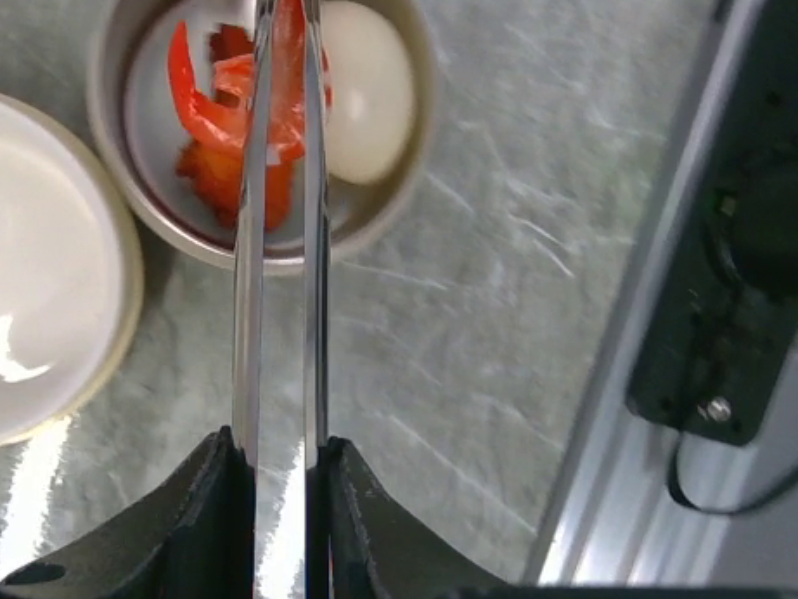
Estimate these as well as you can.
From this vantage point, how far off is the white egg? 23.1 centimetres
